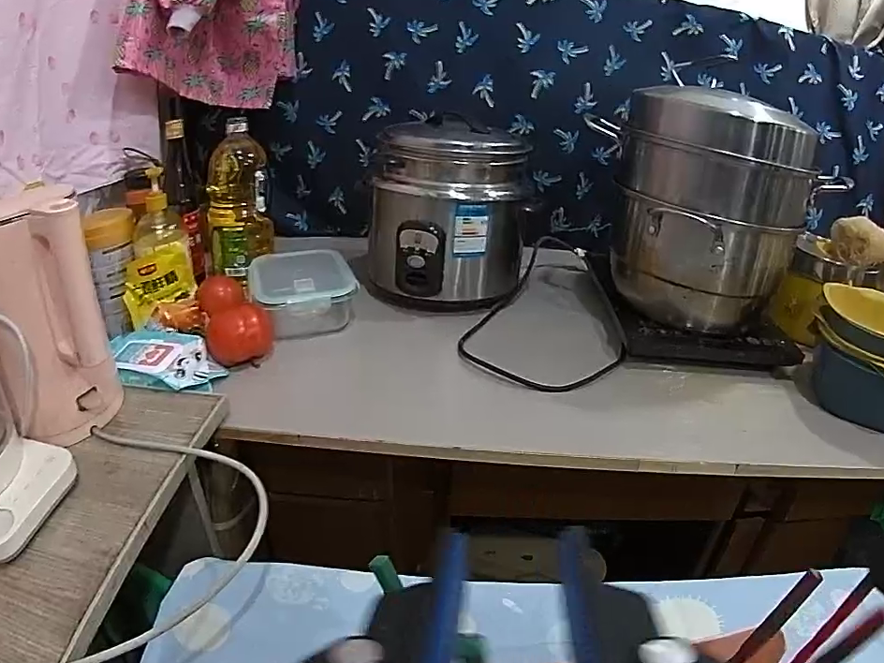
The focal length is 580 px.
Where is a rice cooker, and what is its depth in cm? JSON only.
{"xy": [450, 222], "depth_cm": 76.8}
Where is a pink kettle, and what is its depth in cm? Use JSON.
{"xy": [42, 311], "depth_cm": 39.1}
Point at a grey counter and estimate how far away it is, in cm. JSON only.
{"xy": [605, 414], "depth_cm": 66.7}
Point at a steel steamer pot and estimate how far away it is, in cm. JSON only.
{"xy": [713, 208], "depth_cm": 67.3}
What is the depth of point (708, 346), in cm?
76.7
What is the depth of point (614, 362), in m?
0.76
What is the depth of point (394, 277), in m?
0.81
